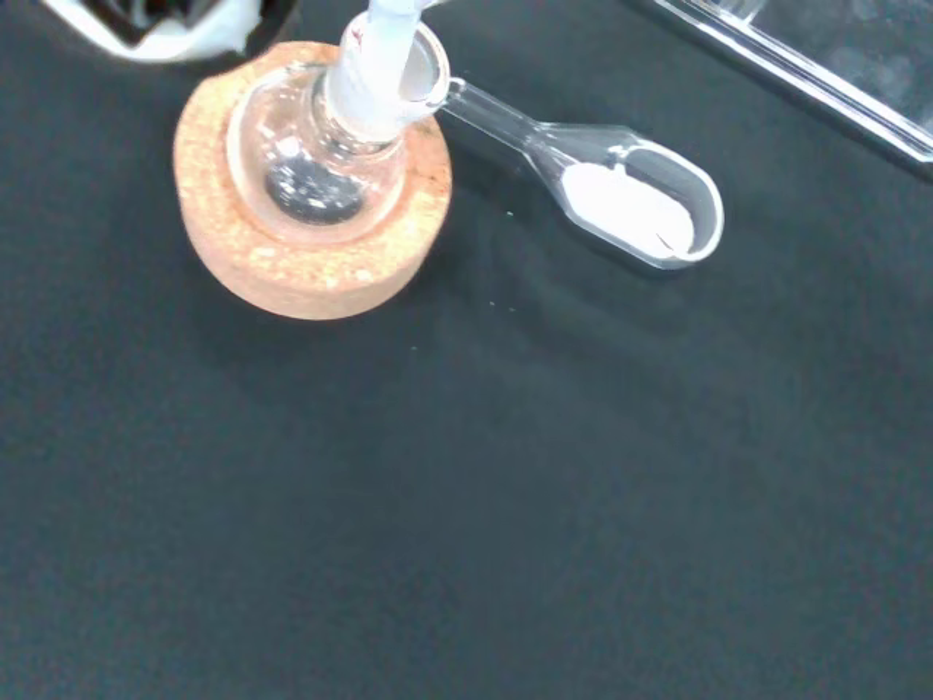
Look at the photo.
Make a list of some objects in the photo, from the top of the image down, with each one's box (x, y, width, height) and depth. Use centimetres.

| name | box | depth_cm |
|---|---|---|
| clear plastic tray | [653, 0, 280, 175] | 36.1 |
| glass flask | [227, 15, 223, 230] | 24.0 |
| round cork ring | [173, 42, 279, 277] | 25.3 |
| clear weighing scoop | [443, 79, 282, 191] | 29.8 |
| white powder | [561, 163, 133, 97] | 30.0 |

